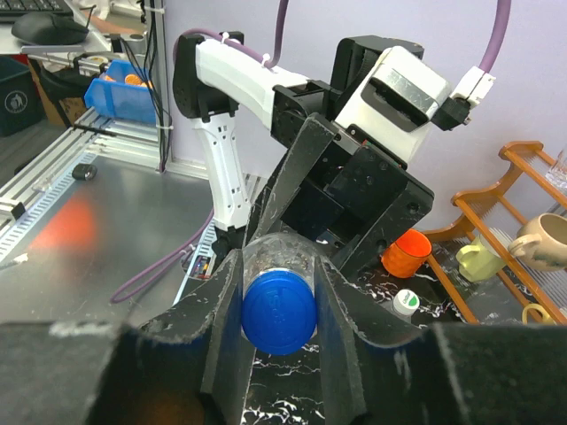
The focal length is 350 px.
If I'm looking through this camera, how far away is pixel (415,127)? 21.3cm
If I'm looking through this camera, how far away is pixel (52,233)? 71.5cm
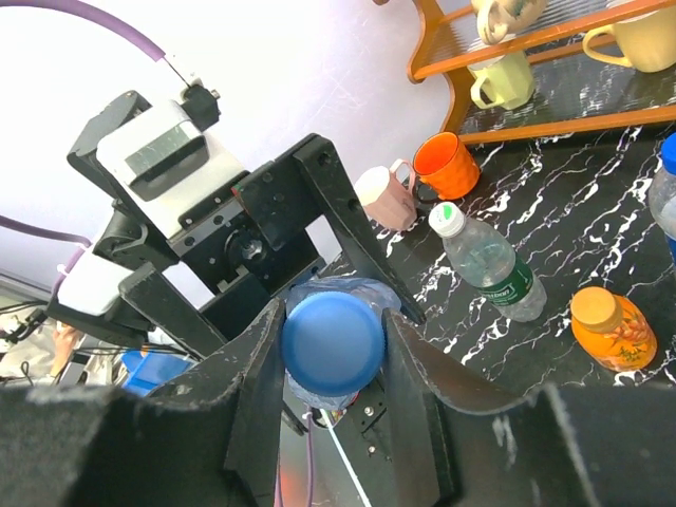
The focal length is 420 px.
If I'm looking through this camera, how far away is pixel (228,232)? 25.5cm
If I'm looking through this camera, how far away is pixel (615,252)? 50.9cm
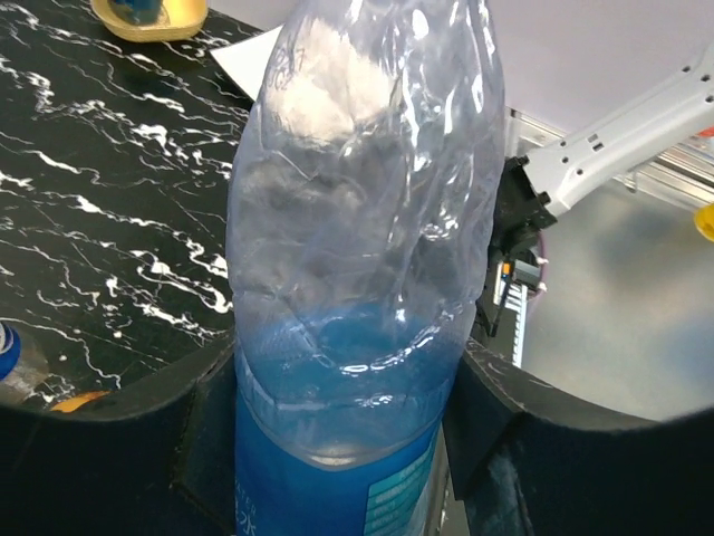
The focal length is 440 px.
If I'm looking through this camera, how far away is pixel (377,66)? 7.8cm
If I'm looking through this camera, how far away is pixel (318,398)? 8.3cm
